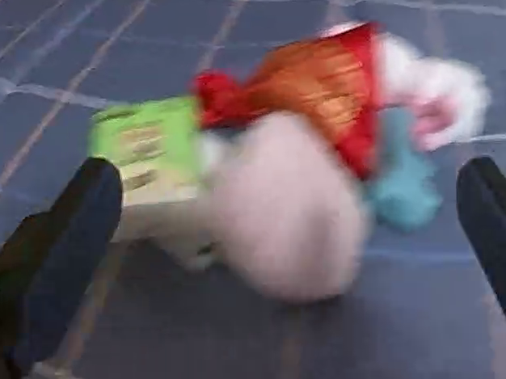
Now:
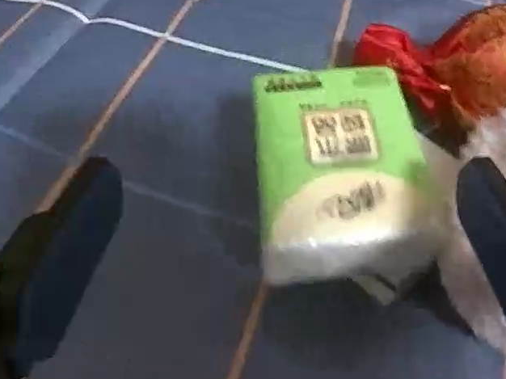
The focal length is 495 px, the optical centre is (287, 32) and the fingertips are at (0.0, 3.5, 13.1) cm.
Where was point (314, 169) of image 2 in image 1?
[119, 165]
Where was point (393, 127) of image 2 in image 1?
[176, 134]
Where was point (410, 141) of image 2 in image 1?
[185, 142]
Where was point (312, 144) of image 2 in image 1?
[121, 149]
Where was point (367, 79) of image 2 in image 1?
[170, 107]
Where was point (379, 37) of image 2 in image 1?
[209, 80]
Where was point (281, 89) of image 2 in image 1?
[109, 118]
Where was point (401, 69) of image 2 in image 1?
[222, 100]
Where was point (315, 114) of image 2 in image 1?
[127, 131]
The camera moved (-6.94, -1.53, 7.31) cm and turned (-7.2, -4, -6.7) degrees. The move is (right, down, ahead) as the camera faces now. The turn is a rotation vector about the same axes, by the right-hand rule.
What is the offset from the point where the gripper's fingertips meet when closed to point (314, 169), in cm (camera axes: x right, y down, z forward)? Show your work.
Same point in image 1: (119, 165)
Lens distortion: too large to triangulate
Depth by eye: about 13.3 cm
Right of the camera = (x - centre x) * depth / focal length = (314 - 287) * 13.3 / 495 = 0.7 cm
Down from the camera = (y - centre y) * depth / focal length = (169 - 32) * 13.3 / 495 = 3.7 cm
Offset = (right, down, depth) - fingertips = (0.7, 3.7, 13.3) - (0.0, 3.5, 13.1) = (0.7, 0.2, 0.2) cm
Between the fingers? yes
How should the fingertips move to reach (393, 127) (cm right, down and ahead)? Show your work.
Same point in image 1: (176, 134)
Lens distortion: small
Corrected for the turn = (176, 134) rotated by (7.2, 4, 6.7) degrees = (206, 58)
Disparity in x = 206 - 393 = -187 px
Pixels from centre = 206 - 287 = -81 px
Depth = (focal length * move right - pixels from centre * move ahead) / disparity = (495 * (-6.94) - (-81) * 7.31) / (-187) = (-3435.3 - (-592.11)) / (-187) = -2843.19 / (-187) = 15.2 cm
Right of the camera: about 3.4 cm
Down from the camera: about 3.0 cm
Offset = (right, down, depth) - fingertips = (3.4, 3.0, 15.2) - (0.0, 3.5, 13.1) = (3.4, -0.5, 2.1) cm
Between the fingers? no
